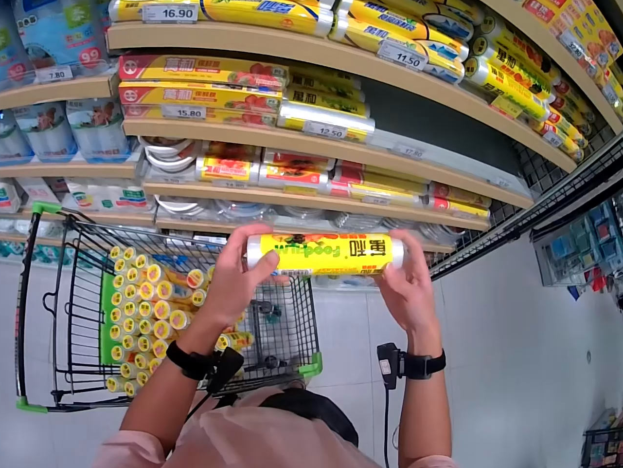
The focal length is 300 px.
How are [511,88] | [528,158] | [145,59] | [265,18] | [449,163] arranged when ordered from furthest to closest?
[528,158], [449,163], [511,88], [145,59], [265,18]

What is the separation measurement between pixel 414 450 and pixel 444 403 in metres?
0.087

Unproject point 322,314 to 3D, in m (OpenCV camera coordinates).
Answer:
(0.062, 0.439, 1.613)

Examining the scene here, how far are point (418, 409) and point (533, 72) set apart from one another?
68.7 cm

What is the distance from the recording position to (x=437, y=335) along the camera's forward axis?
0.390m

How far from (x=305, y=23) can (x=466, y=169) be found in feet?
1.869

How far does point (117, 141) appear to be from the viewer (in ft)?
1.938

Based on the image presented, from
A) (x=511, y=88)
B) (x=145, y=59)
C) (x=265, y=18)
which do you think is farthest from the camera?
(x=511, y=88)

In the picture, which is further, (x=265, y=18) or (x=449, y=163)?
(x=449, y=163)

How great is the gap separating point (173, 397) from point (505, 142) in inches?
49.29

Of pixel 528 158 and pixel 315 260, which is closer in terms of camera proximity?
pixel 315 260

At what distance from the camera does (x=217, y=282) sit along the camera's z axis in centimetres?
37.0

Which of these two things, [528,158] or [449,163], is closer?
[449,163]

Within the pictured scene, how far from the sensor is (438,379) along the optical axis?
38.0 centimetres

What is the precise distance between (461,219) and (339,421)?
0.817 meters

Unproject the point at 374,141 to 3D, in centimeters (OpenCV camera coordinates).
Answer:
(14.1, -20.7, 64.2)

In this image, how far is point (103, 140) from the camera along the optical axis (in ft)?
1.880

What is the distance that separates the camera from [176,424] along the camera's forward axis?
0.315 metres

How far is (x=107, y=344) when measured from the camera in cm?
65.4

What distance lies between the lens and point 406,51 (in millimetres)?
427

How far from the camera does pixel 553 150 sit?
2.021ft

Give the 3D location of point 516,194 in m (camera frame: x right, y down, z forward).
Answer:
(0.659, -0.133, 0.801)

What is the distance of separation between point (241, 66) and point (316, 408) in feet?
2.171
